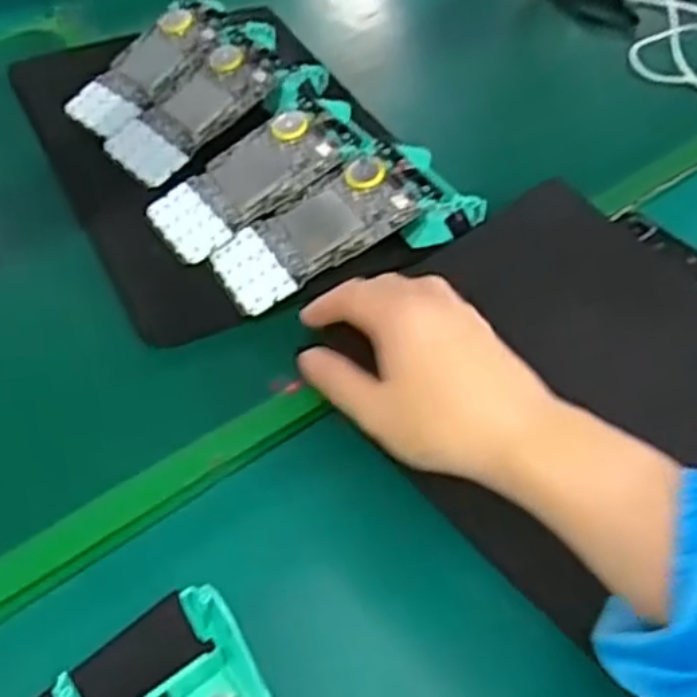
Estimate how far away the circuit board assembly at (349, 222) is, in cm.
51.9
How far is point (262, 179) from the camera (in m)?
0.543
